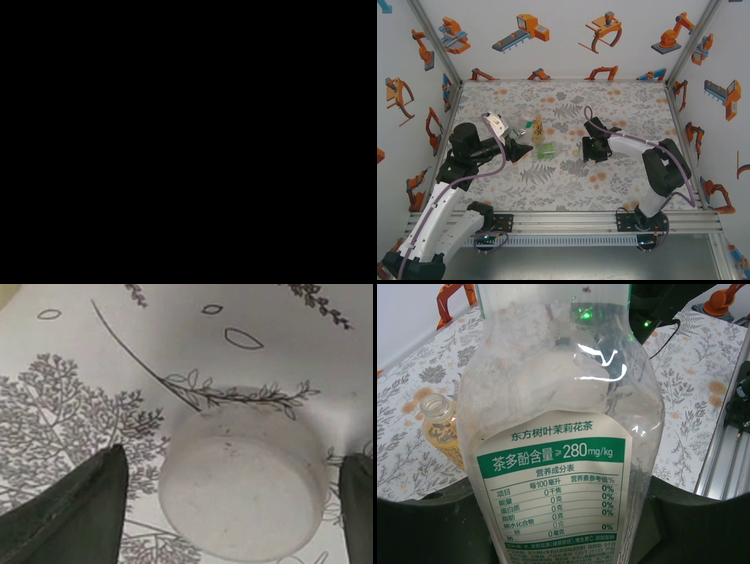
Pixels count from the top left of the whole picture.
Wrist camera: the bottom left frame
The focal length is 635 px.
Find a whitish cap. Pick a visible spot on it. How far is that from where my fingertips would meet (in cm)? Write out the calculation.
Where the fingertips would meet: at (232, 462), depth ≈ 14.9 cm
Whitish cap: at (242, 491), depth ≈ 14.7 cm
Forward = object depth − fingertip depth = 14.7 − 14.9 = -0.2 cm
Right of the fingertips ≈ 0.2 cm
Down from the fingertips ≈ 0.6 cm
Distance = √(forward² + right² + down²) = √((-0.2)² + 0.2² + 0.6²) = 0.7 cm
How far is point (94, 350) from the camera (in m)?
0.144
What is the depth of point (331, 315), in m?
0.129
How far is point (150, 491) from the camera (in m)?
0.166
